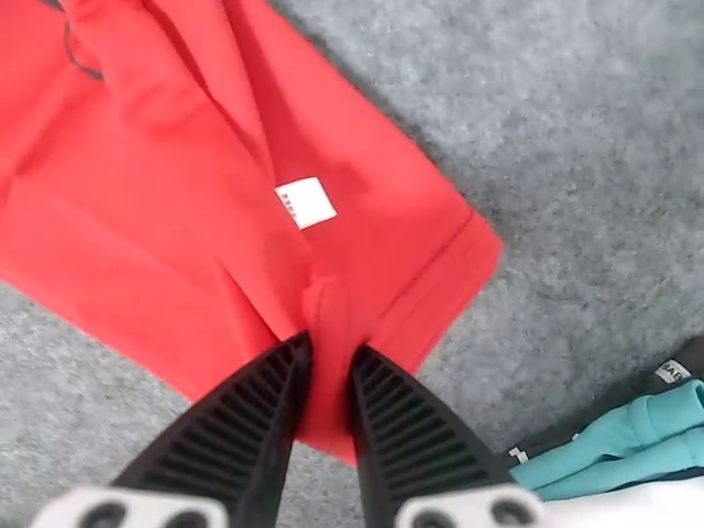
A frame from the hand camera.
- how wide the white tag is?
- approximately 0.6 in
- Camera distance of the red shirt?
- approximately 7.2 in
